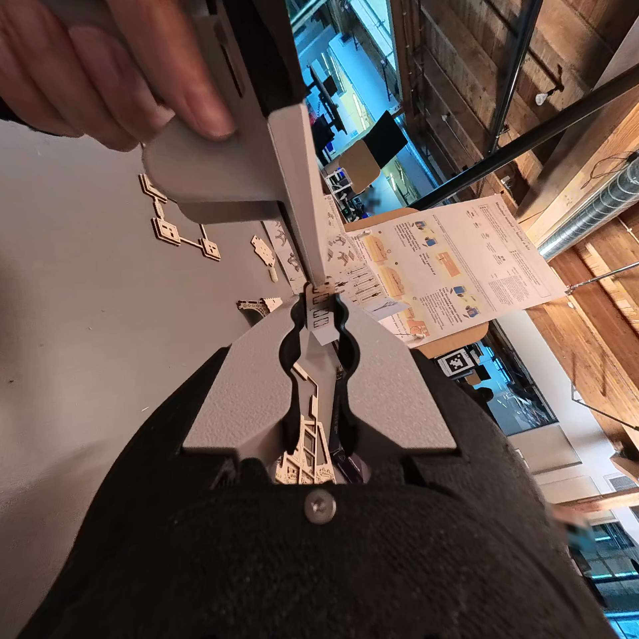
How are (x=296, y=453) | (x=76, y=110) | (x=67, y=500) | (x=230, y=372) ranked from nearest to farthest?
(x=230, y=372) < (x=76, y=110) < (x=67, y=500) < (x=296, y=453)

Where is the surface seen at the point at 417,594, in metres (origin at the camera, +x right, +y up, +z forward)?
(0.015, -0.041, 0.040)

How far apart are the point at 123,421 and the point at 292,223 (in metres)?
0.164

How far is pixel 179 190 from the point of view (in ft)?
0.312

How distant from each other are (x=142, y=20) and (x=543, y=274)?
2.449 ft

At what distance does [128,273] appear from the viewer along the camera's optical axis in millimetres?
220

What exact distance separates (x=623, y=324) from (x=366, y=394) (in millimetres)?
6225

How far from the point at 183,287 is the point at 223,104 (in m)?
0.209

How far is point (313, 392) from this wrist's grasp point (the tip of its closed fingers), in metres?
0.271

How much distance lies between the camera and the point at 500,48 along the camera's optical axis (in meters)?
3.725

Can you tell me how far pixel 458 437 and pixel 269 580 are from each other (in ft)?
0.162

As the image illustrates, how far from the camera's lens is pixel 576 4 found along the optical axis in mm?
2573

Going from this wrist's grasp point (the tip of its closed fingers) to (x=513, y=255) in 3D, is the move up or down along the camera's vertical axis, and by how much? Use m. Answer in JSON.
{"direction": "up", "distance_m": 0.129}

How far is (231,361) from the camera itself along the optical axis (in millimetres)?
88

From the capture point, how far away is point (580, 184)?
9.181 ft

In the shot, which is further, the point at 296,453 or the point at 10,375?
the point at 296,453

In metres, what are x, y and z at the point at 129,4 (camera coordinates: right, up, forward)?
(-0.058, 0.096, 0.082)

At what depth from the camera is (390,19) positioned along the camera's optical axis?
15.873ft

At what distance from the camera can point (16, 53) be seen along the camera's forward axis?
0.318 feet

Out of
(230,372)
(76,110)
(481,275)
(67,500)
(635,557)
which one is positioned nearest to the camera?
(230,372)

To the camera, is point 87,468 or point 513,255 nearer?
point 87,468

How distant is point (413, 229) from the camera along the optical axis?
0.600m

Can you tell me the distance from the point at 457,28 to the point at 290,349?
21.270 ft

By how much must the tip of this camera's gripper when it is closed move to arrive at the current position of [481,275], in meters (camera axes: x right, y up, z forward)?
(0.340, 0.078, 0.411)

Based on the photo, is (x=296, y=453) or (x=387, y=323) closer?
(x=296, y=453)

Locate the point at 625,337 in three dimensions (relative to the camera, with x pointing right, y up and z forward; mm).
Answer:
(4738, -286, 4146)

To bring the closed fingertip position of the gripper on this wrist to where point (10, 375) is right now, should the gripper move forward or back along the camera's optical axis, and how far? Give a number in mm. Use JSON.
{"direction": "back", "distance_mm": 18}
